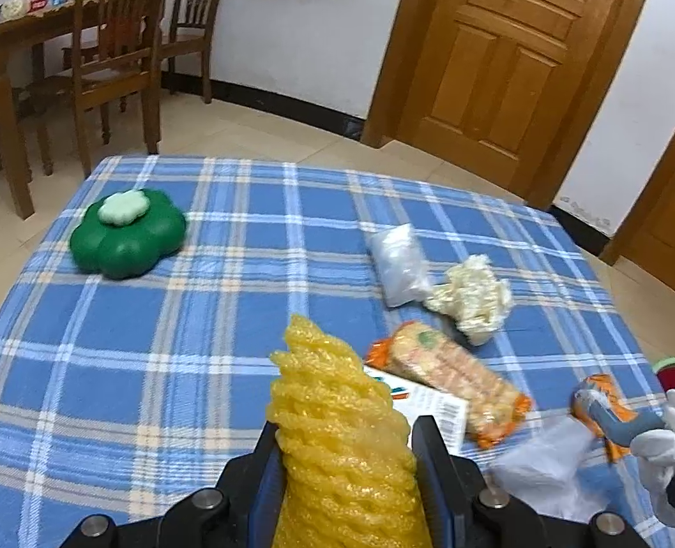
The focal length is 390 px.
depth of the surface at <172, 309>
roughly 24.5 cm
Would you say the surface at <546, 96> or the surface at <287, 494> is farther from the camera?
the surface at <546, 96>
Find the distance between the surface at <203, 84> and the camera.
roughly 202.1 cm
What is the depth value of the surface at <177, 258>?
roughly 28.1 cm
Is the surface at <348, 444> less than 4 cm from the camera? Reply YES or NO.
NO
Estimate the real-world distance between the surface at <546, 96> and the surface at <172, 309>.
roughly 194.9 cm
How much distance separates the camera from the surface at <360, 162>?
roughly 177.8 cm
